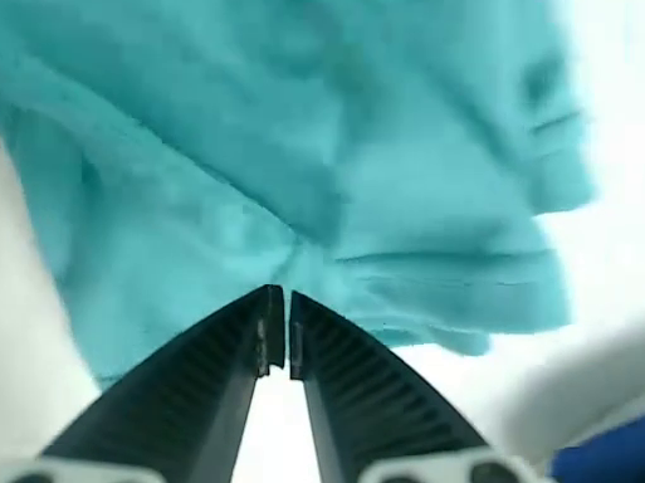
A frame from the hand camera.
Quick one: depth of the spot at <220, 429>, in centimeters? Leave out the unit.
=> 9.5
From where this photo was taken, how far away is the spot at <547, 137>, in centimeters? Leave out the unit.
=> 17.3
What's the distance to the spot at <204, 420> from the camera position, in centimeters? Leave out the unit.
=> 9.0
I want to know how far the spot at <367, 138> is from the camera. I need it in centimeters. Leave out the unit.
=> 16.7
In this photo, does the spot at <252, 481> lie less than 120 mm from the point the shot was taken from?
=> no
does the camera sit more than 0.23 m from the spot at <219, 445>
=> no
